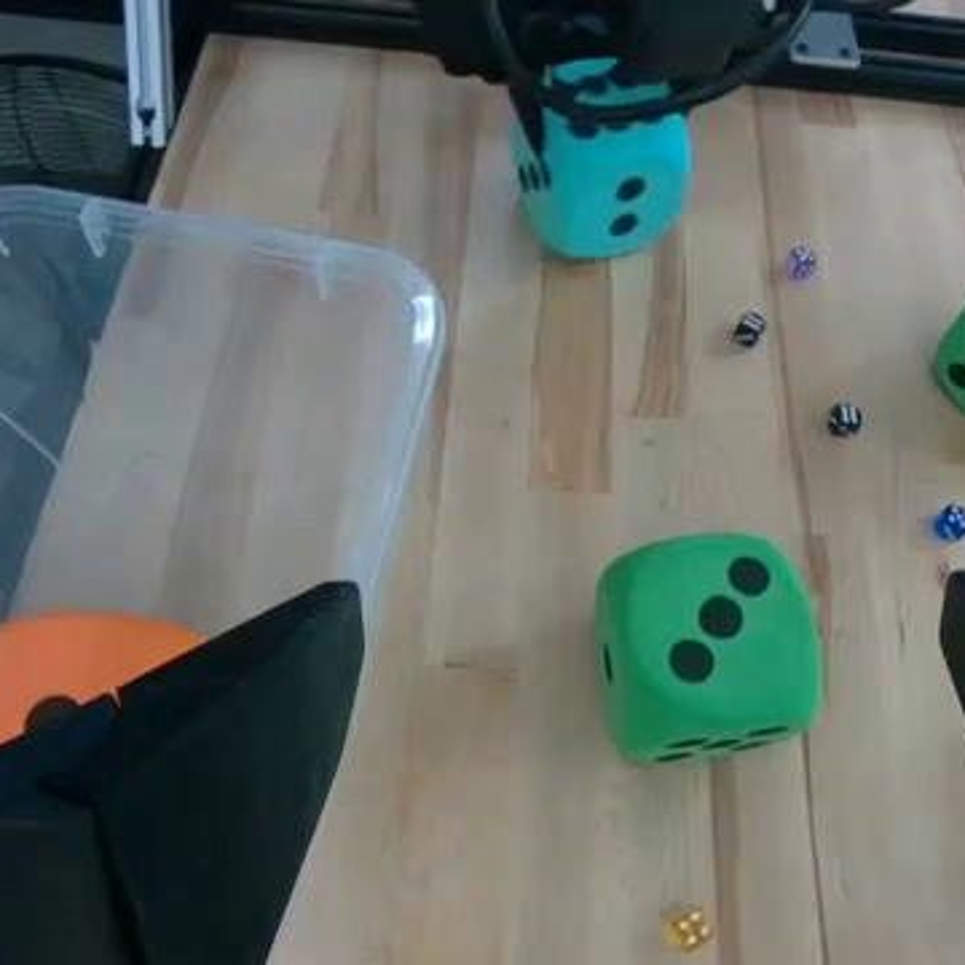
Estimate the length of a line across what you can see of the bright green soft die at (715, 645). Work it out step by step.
Actual size ~ 8.4 cm
Endpoints: (602, 657), (815, 635)
Size in the image = sqrt((815 - 602)**2 + (657 - 635)**2) = 214 px
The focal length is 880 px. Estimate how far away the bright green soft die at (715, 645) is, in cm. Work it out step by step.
Depth = focal length * actual size / size in the image = 880 * 8.4 / 214 = 34.5 cm
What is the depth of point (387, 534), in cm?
27.2
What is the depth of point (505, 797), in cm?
37.5
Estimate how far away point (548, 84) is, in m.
0.41
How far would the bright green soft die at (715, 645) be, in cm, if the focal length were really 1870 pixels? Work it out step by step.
Depth = focal length * actual size / size in the image = 1870 * 8.4 / 214 = 73.4 cm
